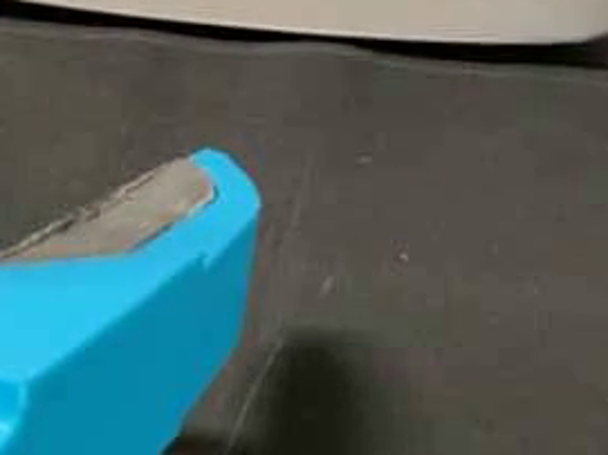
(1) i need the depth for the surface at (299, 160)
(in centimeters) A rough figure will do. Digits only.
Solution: 28
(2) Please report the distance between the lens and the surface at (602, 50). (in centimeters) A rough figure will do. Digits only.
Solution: 32
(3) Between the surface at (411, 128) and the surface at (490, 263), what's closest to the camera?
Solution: surface at (490, 263)
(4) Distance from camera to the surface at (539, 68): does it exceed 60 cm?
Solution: nope
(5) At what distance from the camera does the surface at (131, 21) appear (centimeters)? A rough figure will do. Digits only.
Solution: 33
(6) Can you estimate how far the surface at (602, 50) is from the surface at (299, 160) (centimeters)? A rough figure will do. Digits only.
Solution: 12
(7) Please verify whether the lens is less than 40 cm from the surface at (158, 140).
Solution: yep
